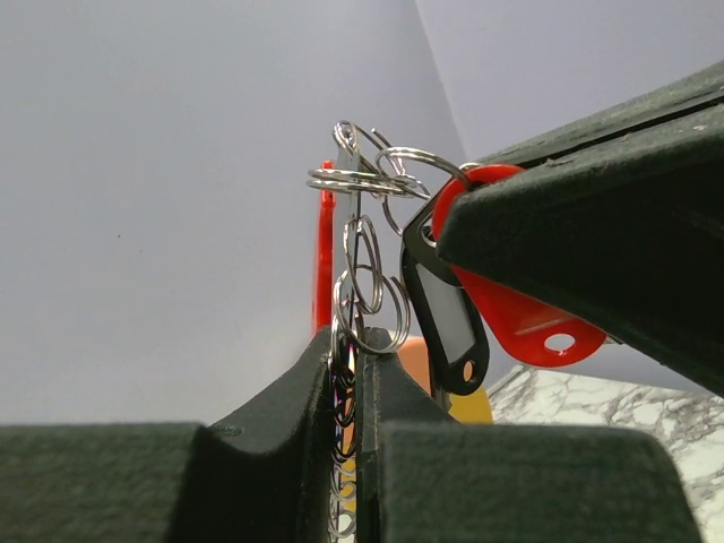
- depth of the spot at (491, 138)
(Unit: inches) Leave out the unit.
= 35.0
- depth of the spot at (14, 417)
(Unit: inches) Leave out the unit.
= 22.0
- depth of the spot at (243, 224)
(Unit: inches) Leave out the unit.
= 27.3
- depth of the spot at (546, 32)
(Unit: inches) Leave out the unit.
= 28.9
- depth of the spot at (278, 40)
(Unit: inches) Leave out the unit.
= 28.3
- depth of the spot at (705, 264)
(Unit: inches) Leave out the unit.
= 2.9
